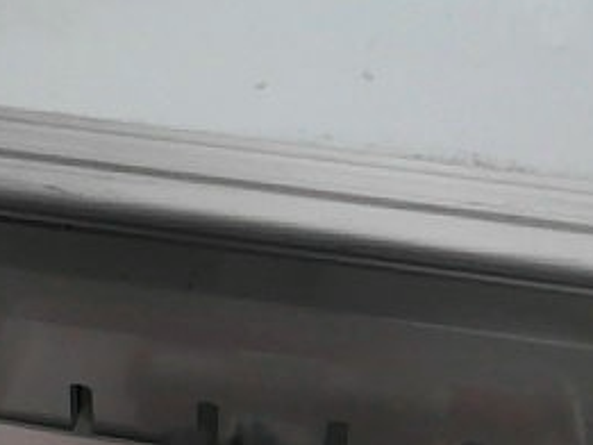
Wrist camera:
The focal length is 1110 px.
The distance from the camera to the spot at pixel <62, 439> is 352 millimeters.
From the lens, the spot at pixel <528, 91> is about 229 millimeters away.
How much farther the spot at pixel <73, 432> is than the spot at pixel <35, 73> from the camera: 122 millimeters.
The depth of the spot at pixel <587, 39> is 230 millimeters.
